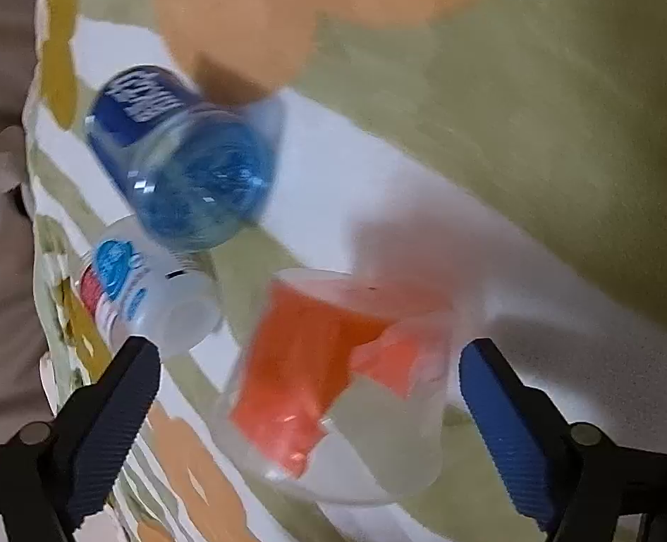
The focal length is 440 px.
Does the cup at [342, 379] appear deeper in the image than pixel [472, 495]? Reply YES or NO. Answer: NO
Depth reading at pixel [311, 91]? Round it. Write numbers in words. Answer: fifteen centimetres
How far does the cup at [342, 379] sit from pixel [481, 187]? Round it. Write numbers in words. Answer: six centimetres
